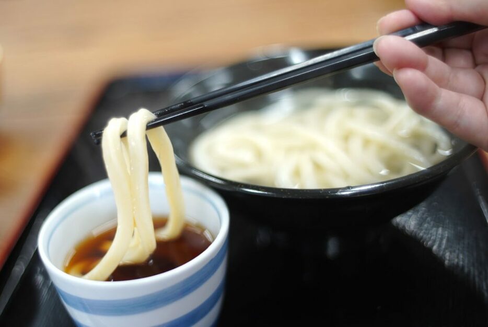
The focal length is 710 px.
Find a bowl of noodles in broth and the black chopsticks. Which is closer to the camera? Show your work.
Bowl of noodles in broth: at (313, 146), depth ≈ 45.8 cm
Black chopsticks: at (301, 74), depth ≈ 36.1 cm
Depths: 36.1 < 45.8
Answer: black chopsticks
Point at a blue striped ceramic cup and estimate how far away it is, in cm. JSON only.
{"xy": [145, 293], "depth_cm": 32.7}
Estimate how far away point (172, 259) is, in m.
0.373
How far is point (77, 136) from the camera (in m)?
0.555
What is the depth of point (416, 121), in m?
0.458
